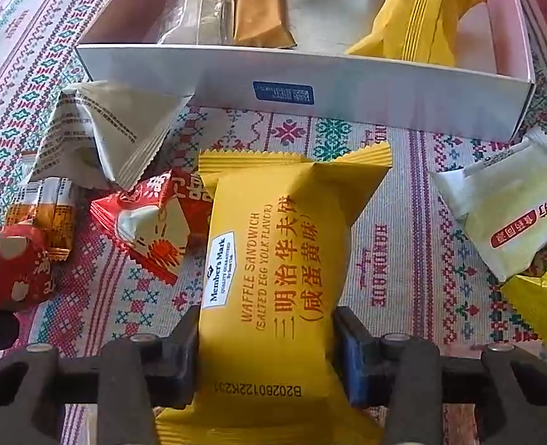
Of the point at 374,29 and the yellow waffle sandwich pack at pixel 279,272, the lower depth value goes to the yellow waffle sandwich pack at pixel 279,272.
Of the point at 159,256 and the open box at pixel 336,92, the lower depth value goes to the point at 159,256.
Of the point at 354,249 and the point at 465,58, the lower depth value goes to the point at 354,249.
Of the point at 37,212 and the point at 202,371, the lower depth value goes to the point at 202,371.
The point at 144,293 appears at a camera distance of 20.7 centimetres.
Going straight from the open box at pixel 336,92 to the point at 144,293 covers 13.4 centimetres.
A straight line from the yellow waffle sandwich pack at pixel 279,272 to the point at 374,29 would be 17.2 centimetres long.
